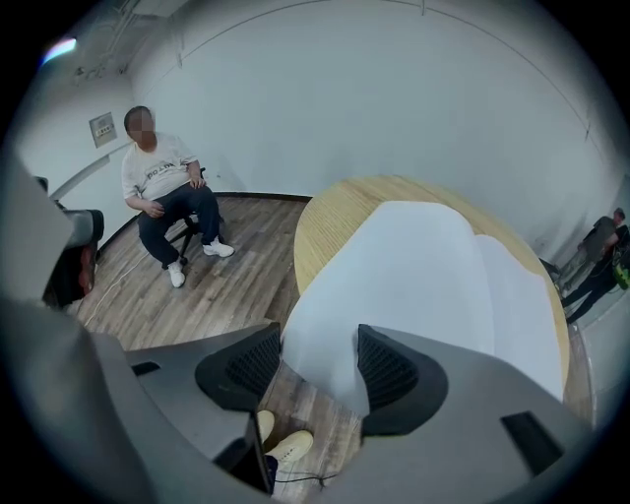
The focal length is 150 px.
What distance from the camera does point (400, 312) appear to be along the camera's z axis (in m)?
0.121

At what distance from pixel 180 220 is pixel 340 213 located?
2.232 meters

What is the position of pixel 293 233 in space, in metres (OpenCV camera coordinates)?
(-0.230, -0.177, 1.359)

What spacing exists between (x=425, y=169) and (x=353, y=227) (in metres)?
1.518

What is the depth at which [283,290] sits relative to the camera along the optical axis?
0.948 m

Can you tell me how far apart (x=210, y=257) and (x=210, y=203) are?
492mm

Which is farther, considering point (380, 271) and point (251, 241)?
point (251, 241)

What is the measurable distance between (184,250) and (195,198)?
568mm

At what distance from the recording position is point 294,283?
988mm

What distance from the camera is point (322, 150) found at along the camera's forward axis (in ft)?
4.134

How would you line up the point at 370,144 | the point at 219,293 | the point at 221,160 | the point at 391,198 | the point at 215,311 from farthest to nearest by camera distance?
the point at 221,160 > the point at 370,144 > the point at 219,293 > the point at 215,311 > the point at 391,198

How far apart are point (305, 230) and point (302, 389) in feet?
2.594

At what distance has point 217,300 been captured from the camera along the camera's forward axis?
0.853 meters

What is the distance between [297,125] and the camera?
3.703ft

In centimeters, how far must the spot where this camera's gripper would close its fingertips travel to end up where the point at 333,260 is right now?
7.1

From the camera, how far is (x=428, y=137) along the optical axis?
0.911 meters

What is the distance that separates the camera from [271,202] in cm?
179.3

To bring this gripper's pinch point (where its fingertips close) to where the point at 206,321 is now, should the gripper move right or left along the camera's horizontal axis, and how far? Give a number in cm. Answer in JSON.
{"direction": "left", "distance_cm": 68.8}

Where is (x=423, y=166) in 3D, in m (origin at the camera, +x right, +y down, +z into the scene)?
(0.975, -0.800, 1.103)

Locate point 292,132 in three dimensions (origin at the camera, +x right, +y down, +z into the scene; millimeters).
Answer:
(-247, -1149, 1183)

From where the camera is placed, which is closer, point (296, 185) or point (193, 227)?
point (193, 227)

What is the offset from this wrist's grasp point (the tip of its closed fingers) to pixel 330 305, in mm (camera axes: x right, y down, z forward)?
(17, -7, 19)

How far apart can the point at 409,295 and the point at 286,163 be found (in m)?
1.689

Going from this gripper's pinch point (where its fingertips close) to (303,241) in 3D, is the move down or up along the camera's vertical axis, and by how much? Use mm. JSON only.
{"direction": "up", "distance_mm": 66}

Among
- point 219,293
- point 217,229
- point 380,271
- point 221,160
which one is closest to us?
point 380,271

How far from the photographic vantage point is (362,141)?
111.7 cm

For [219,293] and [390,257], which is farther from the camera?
[219,293]
